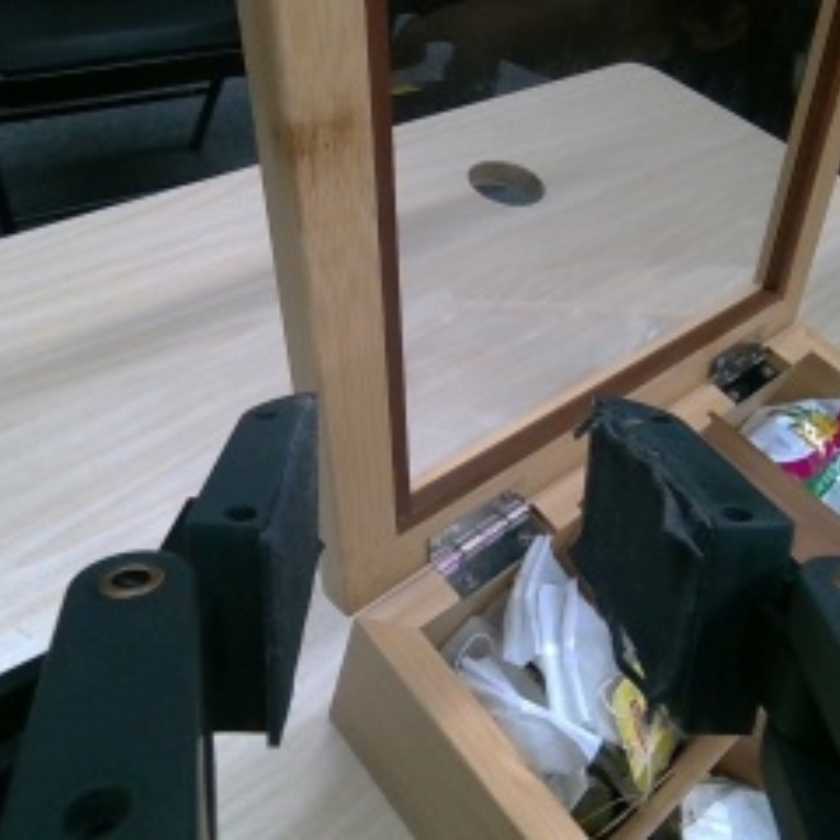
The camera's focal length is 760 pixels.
The hinge at [477, 547] is at a depth of 21.5 centimetres.
A gripper closing on the hinge at [477, 547] needs an opening of about 1.8 centimetres.
